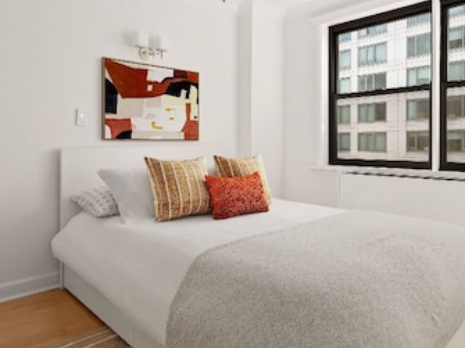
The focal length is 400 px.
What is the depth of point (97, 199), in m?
2.730
